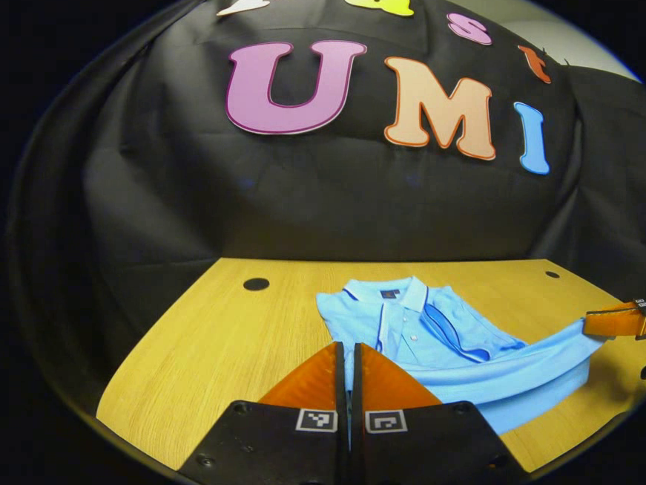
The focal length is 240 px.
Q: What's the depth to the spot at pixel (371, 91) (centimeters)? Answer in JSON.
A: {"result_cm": 44}
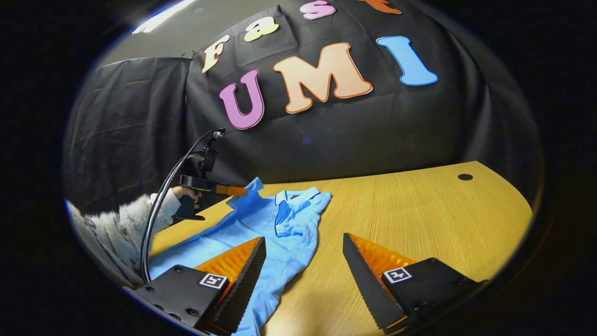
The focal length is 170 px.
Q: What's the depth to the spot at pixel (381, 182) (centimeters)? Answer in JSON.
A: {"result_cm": 50}
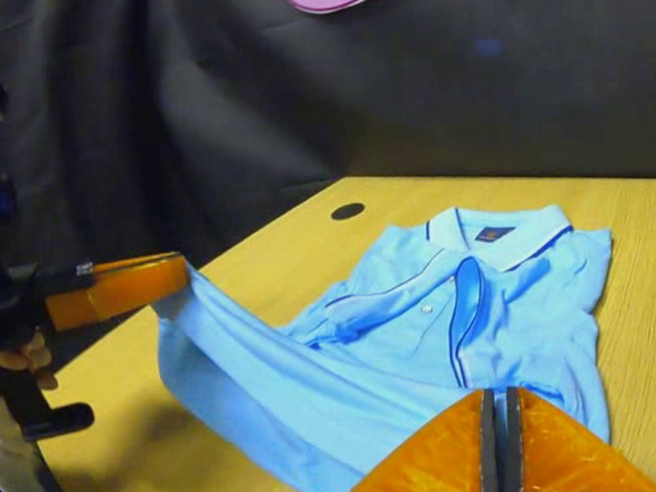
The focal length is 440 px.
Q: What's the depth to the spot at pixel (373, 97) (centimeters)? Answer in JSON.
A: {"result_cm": 63}
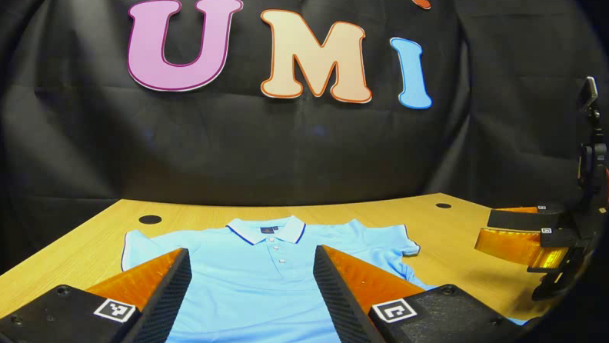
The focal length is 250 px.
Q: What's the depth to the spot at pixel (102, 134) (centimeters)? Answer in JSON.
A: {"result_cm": 48}
